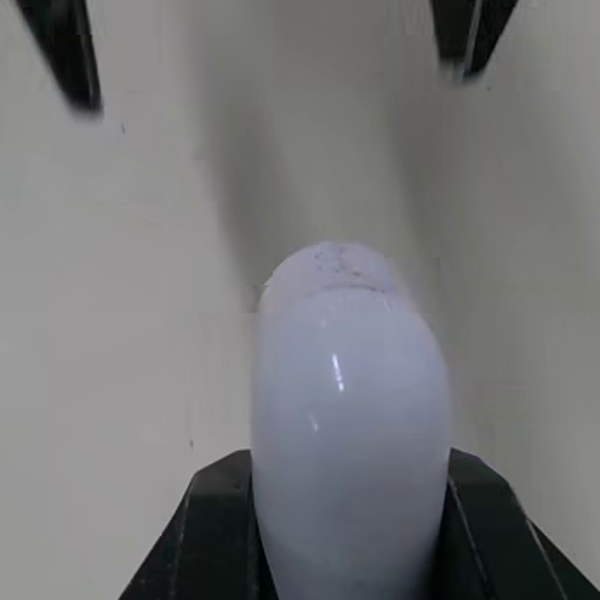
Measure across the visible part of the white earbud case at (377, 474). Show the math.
Actual size: about 2.0 cm
Edge pixels: (253, 474), (447, 474)
Size in pixels = 447 - 253 = 194 px
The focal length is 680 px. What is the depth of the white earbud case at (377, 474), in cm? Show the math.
Depth = focal length * actual size / size in pixels = 680 * 2.0 / 194 = 7.0 cm
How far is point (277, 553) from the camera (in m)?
0.070
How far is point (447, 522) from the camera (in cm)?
7.2
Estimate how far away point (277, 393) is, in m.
0.068
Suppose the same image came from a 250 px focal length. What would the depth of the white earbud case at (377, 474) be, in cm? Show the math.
Depth = focal length * actual size / size in pixels = 250 * 2.0 / 194 = 2.6 cm
